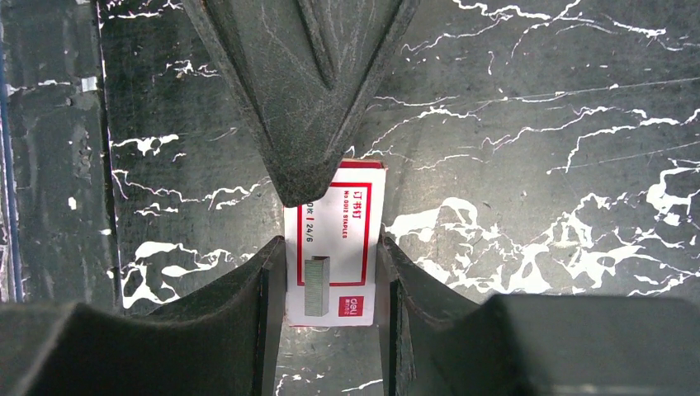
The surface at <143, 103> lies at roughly twenty-two centimetres from the camera.
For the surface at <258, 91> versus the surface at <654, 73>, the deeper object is the surface at <654, 73>.
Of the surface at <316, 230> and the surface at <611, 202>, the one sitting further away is the surface at <611, 202>.
